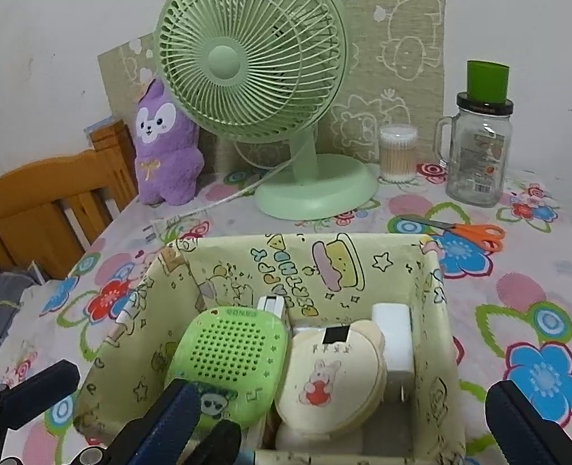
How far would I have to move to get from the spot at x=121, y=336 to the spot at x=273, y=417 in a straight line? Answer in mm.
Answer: 107 mm
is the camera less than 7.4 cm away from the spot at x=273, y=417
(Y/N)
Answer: N
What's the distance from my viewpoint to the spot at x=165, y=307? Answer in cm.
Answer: 23.8 cm
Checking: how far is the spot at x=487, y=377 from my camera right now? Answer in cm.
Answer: 20.8 cm
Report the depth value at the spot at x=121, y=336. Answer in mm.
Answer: 192 mm
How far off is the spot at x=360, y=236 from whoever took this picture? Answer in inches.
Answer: 8.7 in
